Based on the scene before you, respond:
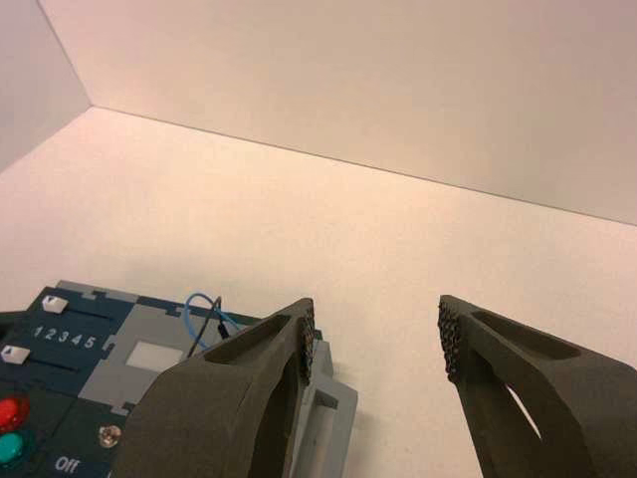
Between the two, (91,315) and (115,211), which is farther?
(115,211)

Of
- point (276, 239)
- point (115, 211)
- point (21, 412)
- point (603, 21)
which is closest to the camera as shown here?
point (21, 412)

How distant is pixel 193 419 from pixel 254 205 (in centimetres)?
60.8

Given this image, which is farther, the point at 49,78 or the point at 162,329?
the point at 49,78

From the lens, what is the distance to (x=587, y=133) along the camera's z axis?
0.51 metres

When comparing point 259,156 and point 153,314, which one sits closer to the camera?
point 153,314

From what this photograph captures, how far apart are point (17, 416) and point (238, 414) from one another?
400 mm

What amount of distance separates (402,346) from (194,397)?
0.43m

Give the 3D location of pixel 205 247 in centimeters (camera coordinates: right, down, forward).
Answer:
(-15.9, 1.2, 61.9)

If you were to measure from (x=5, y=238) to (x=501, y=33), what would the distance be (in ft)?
2.45

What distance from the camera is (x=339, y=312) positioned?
1.722ft

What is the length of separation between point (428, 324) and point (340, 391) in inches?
6.49

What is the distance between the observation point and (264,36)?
61.5cm

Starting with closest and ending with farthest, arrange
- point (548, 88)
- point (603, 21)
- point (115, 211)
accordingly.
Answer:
point (603, 21) < point (548, 88) < point (115, 211)

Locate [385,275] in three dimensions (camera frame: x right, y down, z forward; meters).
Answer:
(0.090, 0.048, 0.555)

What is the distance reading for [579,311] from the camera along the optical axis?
491 mm

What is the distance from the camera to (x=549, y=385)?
7.4cm

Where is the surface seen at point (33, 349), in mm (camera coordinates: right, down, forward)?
(-267, 104, 421)

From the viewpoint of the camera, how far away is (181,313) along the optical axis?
1.417ft

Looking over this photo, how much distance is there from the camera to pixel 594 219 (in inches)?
23.01

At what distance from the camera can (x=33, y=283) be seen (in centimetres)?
60.5

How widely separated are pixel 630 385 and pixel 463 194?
1.981ft

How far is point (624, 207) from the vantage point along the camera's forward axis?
557 mm
